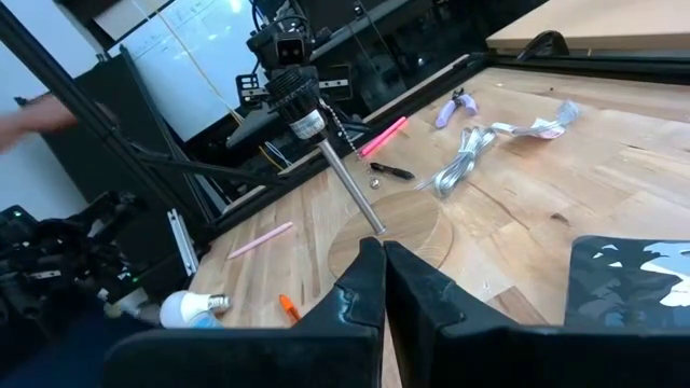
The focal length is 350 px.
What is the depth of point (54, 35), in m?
1.825
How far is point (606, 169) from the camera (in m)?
0.315
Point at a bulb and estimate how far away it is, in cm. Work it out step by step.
Position in the image: (185, 303)
Endpoints: (161, 309), (225, 309)
Size in the image = 225 − 161 = 64 px
Real size ≈ 7.6 cm
Depth = focal length × real size / size in the image = 350 × 7.6 / 64 = 41.6 cm
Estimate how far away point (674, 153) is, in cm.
29.0
